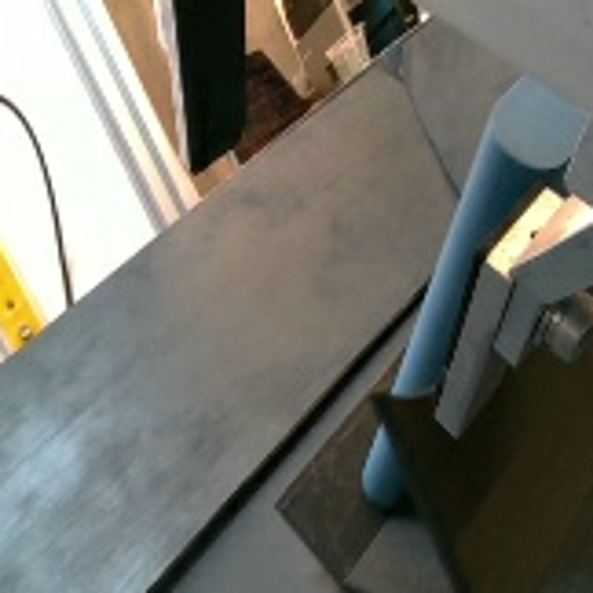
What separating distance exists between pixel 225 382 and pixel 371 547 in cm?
20.3

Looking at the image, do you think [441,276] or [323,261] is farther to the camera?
[323,261]

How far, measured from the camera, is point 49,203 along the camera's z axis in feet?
1.83

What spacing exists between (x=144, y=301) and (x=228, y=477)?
0.15 metres

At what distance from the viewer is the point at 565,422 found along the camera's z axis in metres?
0.20

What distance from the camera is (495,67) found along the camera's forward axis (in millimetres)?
523

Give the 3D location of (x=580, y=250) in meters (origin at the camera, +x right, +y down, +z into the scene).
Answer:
(0.062, -0.007, 0.127)

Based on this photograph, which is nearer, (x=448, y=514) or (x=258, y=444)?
(x=448, y=514)

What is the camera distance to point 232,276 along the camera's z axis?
482 millimetres

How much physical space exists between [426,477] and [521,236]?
0.06 meters

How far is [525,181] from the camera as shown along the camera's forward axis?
13.6cm

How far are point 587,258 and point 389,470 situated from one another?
129 mm

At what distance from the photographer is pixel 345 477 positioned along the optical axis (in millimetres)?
257

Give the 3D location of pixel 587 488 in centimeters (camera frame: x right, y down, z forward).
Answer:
(10.3, 5.1, 20.0)

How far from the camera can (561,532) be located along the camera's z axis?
0.19m

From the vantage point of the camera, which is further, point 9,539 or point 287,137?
point 287,137

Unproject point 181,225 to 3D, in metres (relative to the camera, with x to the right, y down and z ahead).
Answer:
(-0.103, -0.047, 0.519)

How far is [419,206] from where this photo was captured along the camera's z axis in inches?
20.94

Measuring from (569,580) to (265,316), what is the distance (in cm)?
30.7

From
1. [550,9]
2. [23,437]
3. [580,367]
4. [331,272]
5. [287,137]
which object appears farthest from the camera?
[287,137]

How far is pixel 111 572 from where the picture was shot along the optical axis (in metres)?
0.34

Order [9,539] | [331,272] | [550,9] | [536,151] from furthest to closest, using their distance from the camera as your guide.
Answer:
[331,272] → [9,539] → [536,151] → [550,9]

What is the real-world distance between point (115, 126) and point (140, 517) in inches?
12.95
